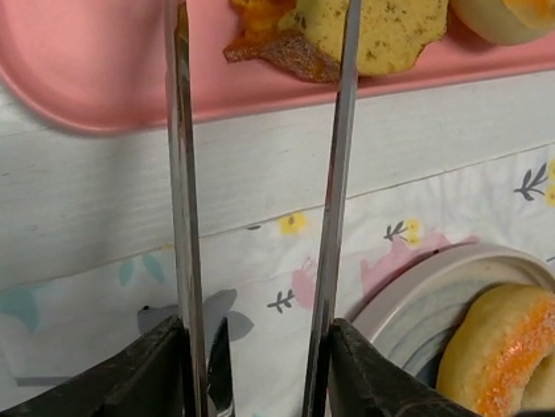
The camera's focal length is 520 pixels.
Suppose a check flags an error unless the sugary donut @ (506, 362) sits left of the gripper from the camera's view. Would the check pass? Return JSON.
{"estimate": "no"}
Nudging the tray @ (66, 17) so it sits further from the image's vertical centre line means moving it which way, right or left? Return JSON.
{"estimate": "left"}
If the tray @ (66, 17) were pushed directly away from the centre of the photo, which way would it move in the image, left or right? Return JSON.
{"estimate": "left"}
